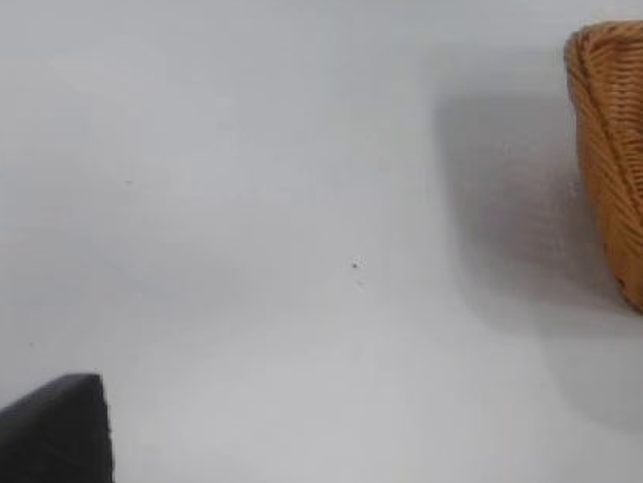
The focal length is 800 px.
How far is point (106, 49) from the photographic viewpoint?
593mm

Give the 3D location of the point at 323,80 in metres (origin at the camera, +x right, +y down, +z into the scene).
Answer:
(0.002, -0.115, 0.578)

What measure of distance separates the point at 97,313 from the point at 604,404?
274 mm

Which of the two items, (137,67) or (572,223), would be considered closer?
(572,223)

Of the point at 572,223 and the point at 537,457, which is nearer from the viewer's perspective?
the point at 537,457

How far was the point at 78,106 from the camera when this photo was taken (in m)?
0.552

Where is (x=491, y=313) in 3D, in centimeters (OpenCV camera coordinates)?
(9.6, 4.1, 44.8)

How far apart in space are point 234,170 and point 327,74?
116 mm

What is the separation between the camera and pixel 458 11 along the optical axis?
638mm

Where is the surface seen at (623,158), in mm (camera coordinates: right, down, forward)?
(162, -45, 420)

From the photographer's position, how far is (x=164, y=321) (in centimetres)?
44.2

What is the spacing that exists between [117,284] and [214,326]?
0.201 feet

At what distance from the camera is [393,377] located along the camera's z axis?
420 mm

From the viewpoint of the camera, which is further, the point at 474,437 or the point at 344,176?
the point at 344,176

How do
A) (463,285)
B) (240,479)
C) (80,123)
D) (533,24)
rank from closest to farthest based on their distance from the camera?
(240,479), (463,285), (80,123), (533,24)

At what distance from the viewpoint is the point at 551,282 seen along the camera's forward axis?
464 millimetres

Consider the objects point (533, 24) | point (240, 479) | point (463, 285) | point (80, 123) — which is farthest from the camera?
point (533, 24)

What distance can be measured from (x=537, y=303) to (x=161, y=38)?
13.23 inches

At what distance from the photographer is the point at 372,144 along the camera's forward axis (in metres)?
0.538

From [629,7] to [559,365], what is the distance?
0.367 metres

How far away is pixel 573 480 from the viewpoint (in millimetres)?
382

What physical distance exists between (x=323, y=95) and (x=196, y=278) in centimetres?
17.7

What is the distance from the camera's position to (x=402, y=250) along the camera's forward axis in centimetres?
47.8
